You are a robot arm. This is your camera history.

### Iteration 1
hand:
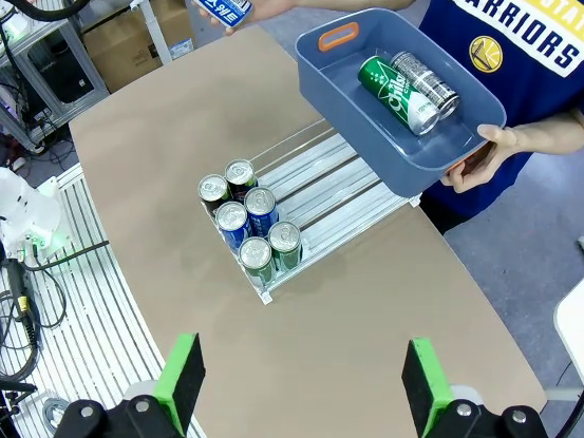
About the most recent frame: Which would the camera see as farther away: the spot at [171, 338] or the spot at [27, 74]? the spot at [27, 74]

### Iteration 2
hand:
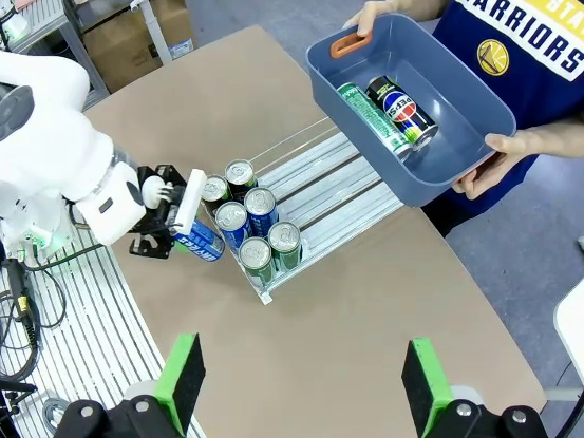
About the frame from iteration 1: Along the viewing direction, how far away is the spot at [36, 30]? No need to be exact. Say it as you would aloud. one hundred thirty-one centimetres
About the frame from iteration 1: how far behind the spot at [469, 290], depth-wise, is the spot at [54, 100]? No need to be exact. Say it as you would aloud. one hundred two centimetres
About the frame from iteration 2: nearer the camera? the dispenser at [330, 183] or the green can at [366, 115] the green can
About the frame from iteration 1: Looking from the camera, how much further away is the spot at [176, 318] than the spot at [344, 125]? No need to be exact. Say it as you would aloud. seventeen centimetres
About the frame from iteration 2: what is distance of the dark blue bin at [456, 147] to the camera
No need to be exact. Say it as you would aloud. fifty-three centimetres
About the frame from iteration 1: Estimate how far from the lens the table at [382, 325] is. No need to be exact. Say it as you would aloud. sixty-seven centimetres
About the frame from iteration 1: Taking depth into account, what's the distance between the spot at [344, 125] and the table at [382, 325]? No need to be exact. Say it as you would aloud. thirty-seven centimetres
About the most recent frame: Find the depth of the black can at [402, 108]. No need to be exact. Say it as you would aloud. fifty-two centimetres
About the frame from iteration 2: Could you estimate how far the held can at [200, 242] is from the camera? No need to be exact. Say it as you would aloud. sixty centimetres
